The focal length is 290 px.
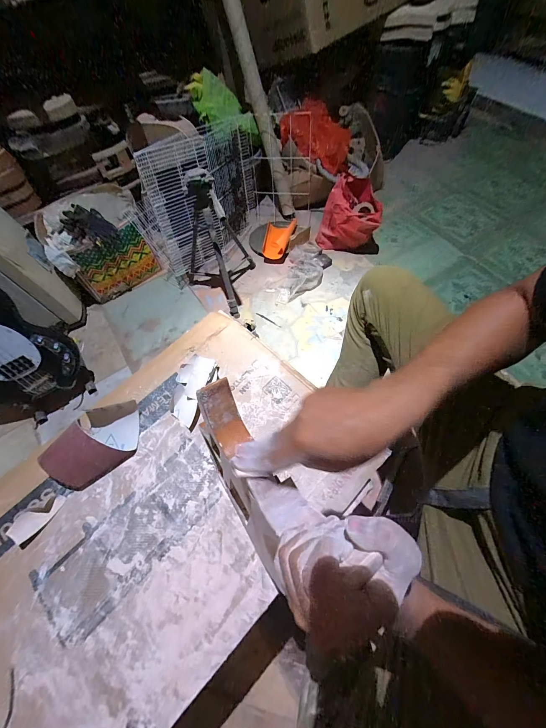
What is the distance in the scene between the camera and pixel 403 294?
1.854 feet

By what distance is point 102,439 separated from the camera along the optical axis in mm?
617

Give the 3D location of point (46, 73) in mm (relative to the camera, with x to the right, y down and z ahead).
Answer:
(-833, -1069, 1080)

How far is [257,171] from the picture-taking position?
1.403m

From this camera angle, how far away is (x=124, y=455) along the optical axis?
596 mm

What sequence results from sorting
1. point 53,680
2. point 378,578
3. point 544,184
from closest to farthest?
point 378,578, point 53,680, point 544,184

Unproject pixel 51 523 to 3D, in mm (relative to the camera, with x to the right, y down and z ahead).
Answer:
(-422, 304, 560)

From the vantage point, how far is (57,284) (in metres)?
1.178

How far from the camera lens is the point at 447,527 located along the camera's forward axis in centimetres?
41.0

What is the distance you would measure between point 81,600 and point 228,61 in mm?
2025

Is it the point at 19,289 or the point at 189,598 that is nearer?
the point at 189,598

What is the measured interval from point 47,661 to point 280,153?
1.863 m

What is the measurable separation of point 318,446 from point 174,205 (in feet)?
3.900

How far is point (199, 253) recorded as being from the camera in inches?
51.34

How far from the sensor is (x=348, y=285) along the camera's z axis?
1362mm

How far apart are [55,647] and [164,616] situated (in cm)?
18.0

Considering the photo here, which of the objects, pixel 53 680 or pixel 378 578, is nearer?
pixel 378 578

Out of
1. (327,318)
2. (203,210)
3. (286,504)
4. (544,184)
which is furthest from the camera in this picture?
(544,184)

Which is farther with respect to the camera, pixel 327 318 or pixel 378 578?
pixel 327 318

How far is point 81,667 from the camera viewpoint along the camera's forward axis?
472 mm

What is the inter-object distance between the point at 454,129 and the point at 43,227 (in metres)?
2.454

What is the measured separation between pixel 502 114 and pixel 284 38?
150.4cm

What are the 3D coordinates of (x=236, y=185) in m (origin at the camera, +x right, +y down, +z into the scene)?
(-0.175, -0.849, 1.398)
